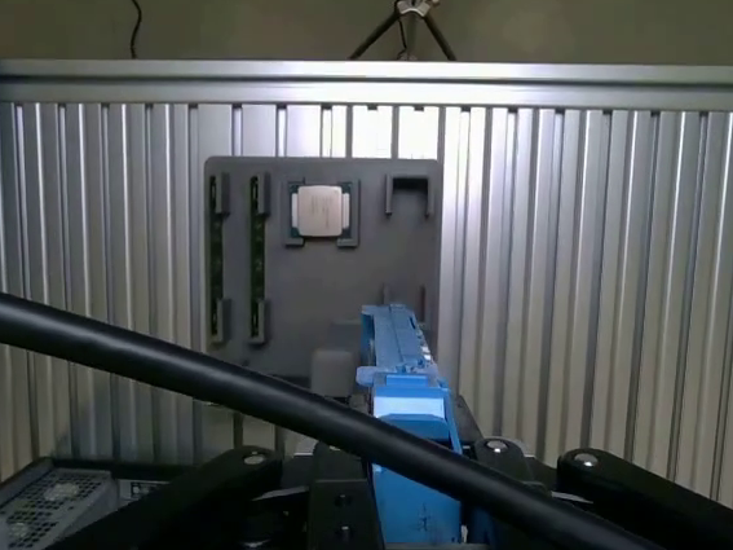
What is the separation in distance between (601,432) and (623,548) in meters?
0.435

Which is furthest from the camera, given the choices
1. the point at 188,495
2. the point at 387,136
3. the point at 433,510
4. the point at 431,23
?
the point at 431,23

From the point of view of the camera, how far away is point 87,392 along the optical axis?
0.475 meters

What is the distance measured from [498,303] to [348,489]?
381 millimetres

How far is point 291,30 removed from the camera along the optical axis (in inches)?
50.25

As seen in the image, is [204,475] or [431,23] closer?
[204,475]

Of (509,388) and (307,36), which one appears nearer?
(509,388)

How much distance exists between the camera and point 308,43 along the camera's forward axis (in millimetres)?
1276

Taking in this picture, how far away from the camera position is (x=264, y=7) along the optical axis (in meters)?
1.276

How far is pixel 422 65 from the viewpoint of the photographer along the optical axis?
17.22 inches

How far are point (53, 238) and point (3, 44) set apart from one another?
1219 mm

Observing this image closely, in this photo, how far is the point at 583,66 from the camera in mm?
429

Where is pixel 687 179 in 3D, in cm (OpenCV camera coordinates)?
(27.8, -8.3, 43.7)

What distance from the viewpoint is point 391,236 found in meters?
0.443

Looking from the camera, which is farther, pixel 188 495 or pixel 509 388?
pixel 509 388

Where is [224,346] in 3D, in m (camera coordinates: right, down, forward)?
(-0.127, 0.063, 0.453)

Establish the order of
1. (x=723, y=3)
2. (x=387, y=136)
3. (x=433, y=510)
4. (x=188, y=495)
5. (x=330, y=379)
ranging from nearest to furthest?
(x=188, y=495) → (x=433, y=510) → (x=330, y=379) → (x=387, y=136) → (x=723, y=3)

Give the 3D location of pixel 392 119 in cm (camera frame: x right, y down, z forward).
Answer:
(2.2, -13.4, 44.1)

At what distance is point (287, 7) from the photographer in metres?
1.274

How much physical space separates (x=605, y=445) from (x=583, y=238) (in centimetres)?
19.0

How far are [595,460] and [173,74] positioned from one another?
0.456 metres

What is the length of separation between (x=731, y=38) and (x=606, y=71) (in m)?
1.173

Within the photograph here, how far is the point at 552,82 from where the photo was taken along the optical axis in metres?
0.436
